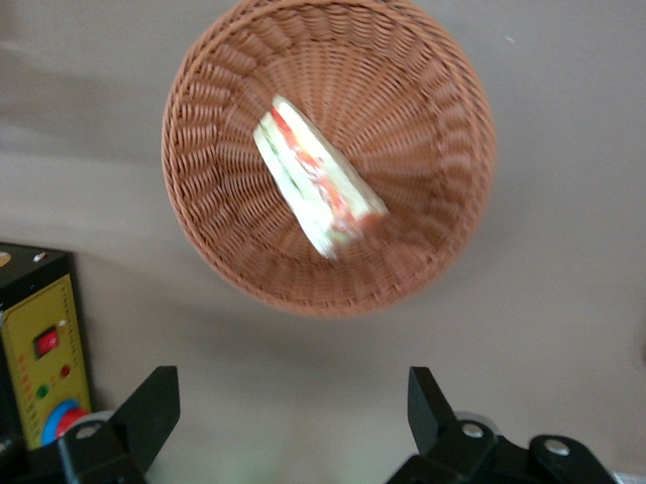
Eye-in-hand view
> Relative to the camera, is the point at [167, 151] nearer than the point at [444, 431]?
nope
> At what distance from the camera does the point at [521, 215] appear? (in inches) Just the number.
15.5
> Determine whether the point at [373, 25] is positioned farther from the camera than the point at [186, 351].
nope
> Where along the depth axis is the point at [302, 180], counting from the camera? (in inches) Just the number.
12.3
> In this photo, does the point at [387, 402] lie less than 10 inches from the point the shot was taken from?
nope
